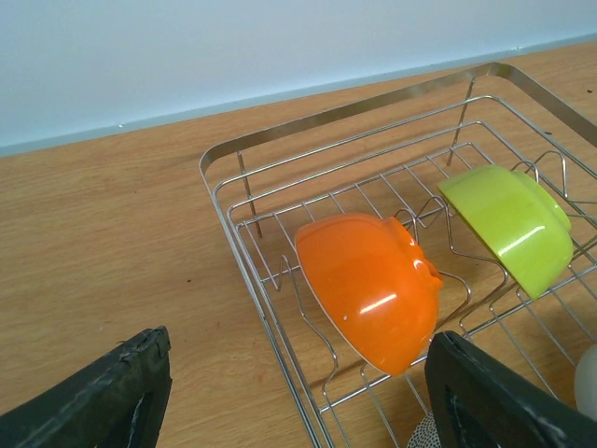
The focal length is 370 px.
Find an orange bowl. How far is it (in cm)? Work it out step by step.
Location: (369, 275)
Opposite edges: (326, 218), (423, 348)
Span in the image = sqrt((423 - 326)**2 + (348 - 218)**2) = 162 px
Actual span ~ 10.2 cm
Distance = focal length * actual span / span in the image = 370 * 10.2 / 162 = 23.3 cm
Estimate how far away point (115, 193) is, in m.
0.40
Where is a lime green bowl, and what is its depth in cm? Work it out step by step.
Location: (519, 221)
Opposite edges: (474, 169), (561, 271)
Span in the image = sqrt((561 - 474)**2 + (271 - 169)**2) = 134 px
Actual span ~ 9.3 cm
Distance = focal length * actual span / span in the image = 370 * 9.3 / 134 = 25.7 cm
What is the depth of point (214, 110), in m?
0.49
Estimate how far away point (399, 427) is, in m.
0.27
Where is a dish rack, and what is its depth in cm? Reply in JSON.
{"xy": [374, 154], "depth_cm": 42.6}
